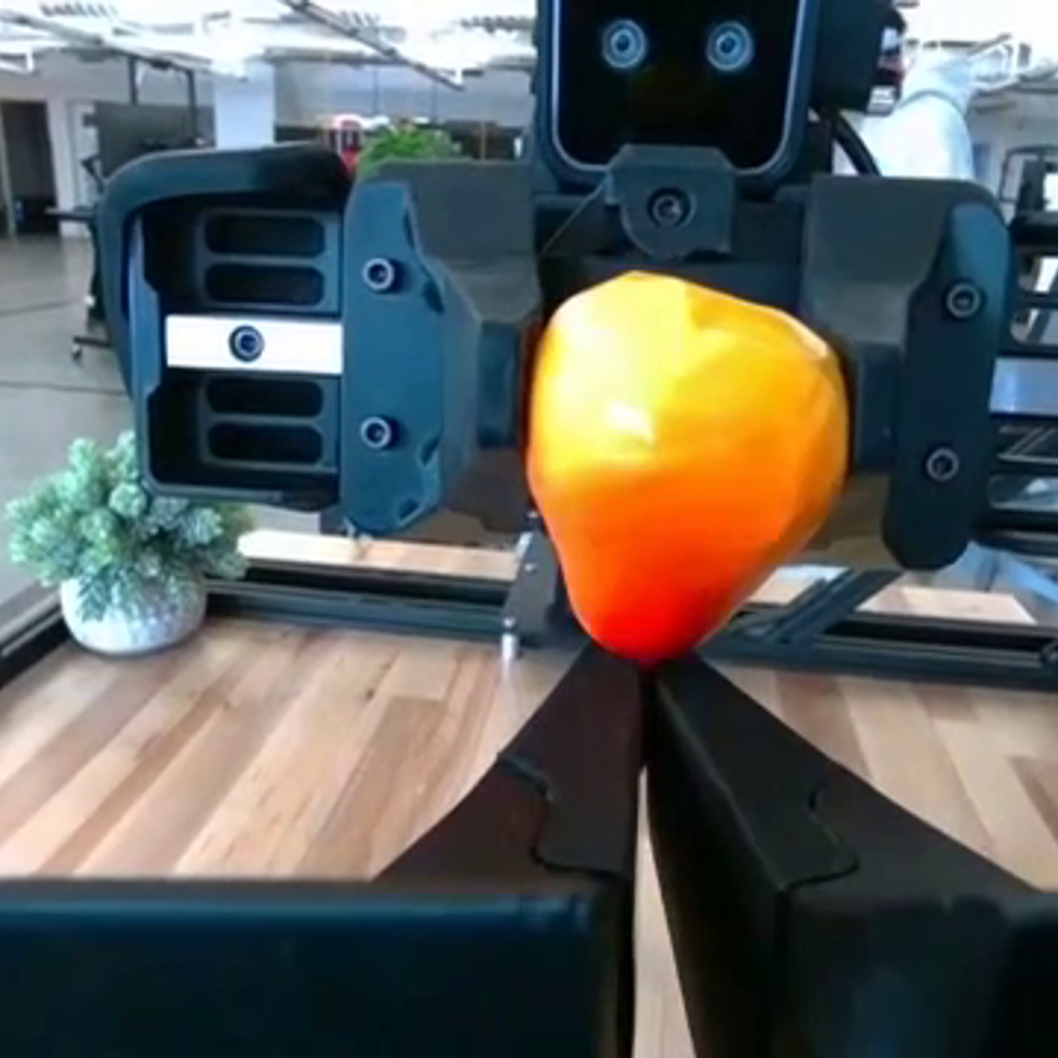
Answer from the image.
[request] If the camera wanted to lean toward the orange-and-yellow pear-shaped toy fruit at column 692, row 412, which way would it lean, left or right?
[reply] Right.
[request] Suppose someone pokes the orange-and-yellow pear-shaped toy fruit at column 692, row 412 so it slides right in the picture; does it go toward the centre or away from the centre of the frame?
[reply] Away from the centre.
